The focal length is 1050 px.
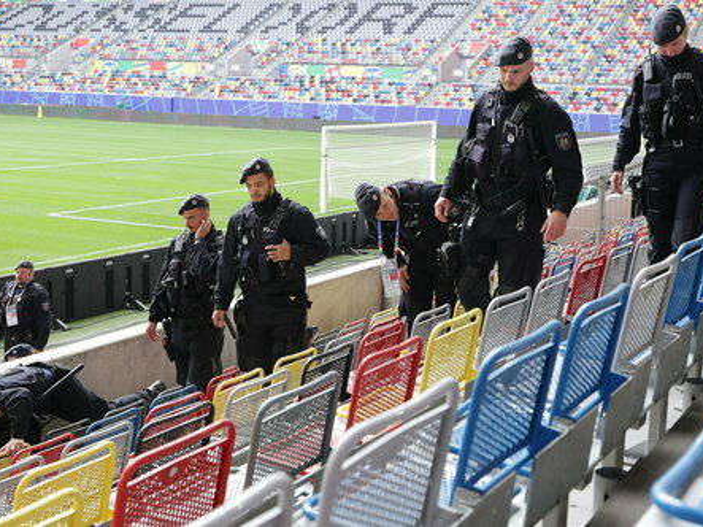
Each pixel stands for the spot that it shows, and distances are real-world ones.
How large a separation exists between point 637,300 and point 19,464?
395 centimetres

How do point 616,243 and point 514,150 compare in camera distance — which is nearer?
point 514,150

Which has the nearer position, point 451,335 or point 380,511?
point 380,511

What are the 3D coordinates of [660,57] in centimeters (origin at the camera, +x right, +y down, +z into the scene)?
(173, -115, 579)

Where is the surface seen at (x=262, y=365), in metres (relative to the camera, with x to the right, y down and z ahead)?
(-0.72, 0.83, 8.54)

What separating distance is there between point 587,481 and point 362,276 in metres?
10.2

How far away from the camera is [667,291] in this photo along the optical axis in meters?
3.83

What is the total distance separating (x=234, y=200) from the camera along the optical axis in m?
24.7

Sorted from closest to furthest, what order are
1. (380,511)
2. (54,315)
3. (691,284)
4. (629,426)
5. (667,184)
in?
(380,511) < (629,426) < (691,284) < (667,184) < (54,315)

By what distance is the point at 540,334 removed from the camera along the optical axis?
2.86 m

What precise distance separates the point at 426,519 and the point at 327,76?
4765 cm

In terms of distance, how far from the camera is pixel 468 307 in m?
6.63

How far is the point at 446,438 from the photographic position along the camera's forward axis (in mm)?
2299

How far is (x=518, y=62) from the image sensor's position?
5.63 m

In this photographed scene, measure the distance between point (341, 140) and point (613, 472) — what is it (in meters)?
28.2

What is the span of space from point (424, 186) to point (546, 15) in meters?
42.1

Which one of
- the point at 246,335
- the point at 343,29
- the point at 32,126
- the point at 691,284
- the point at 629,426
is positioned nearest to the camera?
the point at 629,426

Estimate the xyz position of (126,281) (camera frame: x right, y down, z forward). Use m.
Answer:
(-3.22, 0.26, 15.20)

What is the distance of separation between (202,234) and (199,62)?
44.3 metres

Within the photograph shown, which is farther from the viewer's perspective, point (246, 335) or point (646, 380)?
point (246, 335)

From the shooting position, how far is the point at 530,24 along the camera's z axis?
156ft

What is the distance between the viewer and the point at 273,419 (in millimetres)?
3694

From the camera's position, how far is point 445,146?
35.6 m
